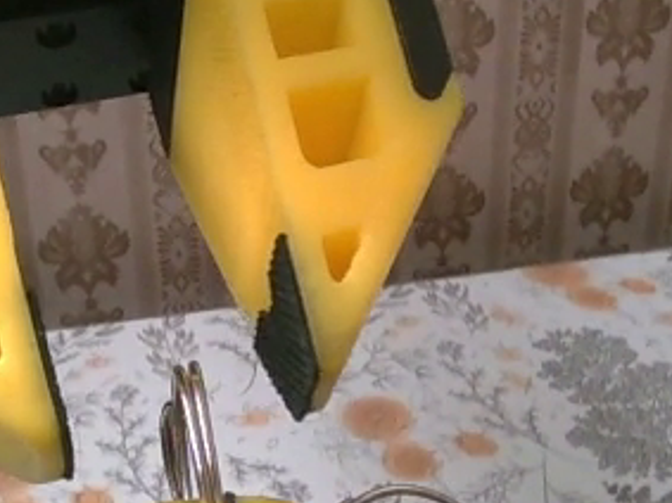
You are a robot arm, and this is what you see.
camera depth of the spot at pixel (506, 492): 47.9 centimeters.
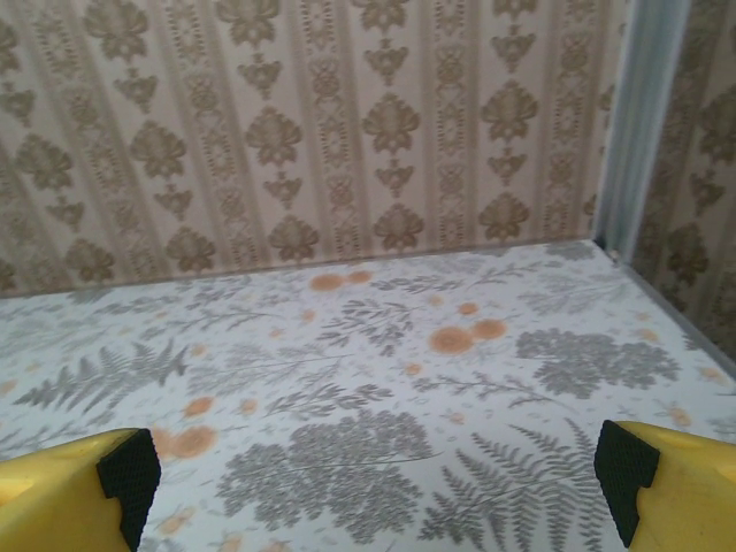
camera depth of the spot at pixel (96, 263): 61.3 centimeters.
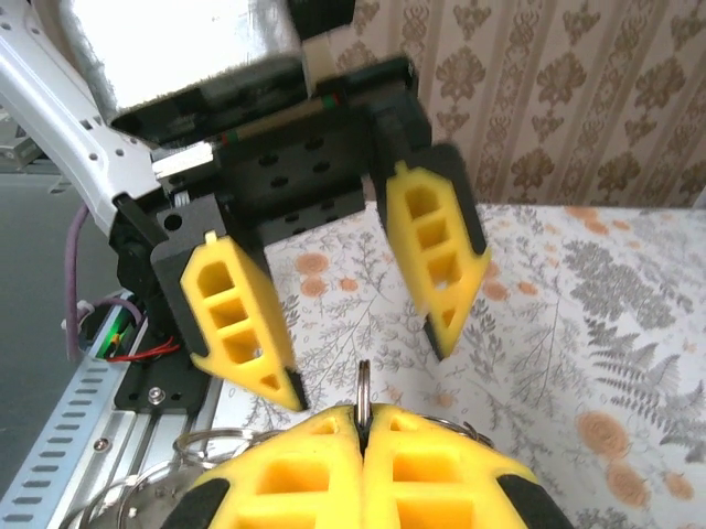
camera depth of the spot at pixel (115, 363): 38.9 centimeters.
